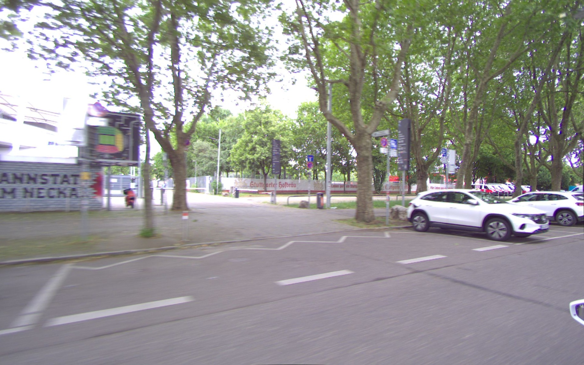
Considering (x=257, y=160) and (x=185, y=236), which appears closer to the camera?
(x=185, y=236)

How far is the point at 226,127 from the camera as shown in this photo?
52909mm

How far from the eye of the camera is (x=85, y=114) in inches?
329

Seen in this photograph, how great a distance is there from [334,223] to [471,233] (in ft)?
17.0

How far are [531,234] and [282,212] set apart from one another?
10676 mm

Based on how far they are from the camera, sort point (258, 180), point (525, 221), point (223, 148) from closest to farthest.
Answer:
1. point (525, 221)
2. point (258, 180)
3. point (223, 148)

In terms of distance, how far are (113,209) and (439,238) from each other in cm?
1477

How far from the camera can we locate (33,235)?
861 cm

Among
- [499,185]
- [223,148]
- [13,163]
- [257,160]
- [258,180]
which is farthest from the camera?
[499,185]

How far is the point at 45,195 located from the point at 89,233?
28.9 ft

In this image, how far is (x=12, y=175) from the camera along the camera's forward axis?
46.9 ft

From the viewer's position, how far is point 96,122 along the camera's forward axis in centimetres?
847

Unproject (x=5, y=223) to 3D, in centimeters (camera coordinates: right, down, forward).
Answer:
(-1014, 130, 1051)

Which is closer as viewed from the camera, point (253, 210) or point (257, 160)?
point (253, 210)

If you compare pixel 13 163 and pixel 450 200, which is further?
pixel 13 163

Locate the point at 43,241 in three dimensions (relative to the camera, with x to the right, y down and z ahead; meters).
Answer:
(-6.65, 1.44, 7.92)

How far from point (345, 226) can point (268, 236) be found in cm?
380

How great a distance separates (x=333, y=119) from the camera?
553 inches

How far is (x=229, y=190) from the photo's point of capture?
41266 mm

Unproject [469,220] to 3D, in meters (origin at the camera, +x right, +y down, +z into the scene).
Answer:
(5.85, 1.17, 10.01)

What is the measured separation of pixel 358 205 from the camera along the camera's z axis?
13830 mm

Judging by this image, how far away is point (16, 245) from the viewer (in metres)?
7.52

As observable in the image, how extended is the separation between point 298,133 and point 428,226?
3235 centimetres
